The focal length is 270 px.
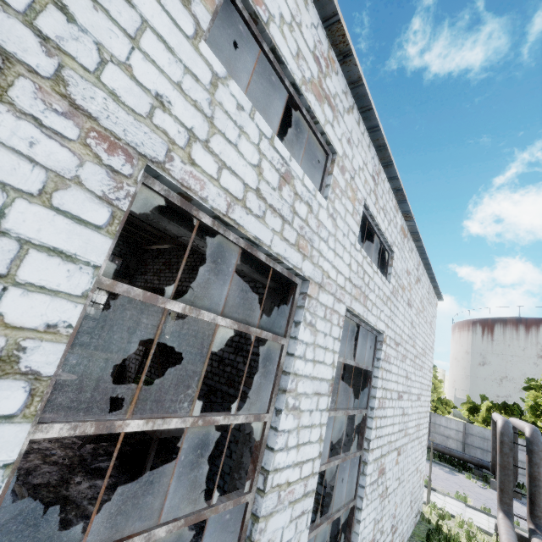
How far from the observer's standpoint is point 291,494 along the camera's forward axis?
13.4 ft

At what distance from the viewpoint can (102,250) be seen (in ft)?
6.55

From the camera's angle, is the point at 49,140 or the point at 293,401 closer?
the point at 49,140

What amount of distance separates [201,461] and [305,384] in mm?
9011

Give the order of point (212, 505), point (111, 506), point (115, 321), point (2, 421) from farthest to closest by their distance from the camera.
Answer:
point (115, 321), point (111, 506), point (212, 505), point (2, 421)

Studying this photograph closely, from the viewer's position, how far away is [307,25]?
4.18m

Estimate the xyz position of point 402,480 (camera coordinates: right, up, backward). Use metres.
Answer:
(4.81, -7.66, -9.91)

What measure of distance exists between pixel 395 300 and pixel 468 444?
27.7 meters

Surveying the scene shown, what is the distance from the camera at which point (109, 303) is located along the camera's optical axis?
1892 centimetres

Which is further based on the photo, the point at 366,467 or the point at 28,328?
the point at 366,467

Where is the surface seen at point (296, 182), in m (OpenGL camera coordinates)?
(0.38, 1.31, -4.02)

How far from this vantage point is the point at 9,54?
1.59 metres

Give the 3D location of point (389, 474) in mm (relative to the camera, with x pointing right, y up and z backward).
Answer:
(3668, -6324, -8414)

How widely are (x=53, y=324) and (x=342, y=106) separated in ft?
18.6

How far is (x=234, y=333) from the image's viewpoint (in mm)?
12055

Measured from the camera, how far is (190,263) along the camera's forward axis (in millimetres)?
16031

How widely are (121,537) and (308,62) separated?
6148 millimetres

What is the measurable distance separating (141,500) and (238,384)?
4.52 m

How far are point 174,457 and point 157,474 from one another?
79 cm

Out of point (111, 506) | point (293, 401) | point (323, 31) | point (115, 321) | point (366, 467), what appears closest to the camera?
point (293, 401)

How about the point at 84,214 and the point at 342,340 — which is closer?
the point at 84,214

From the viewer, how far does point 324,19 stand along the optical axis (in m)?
4.46

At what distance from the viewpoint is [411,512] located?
11250 millimetres
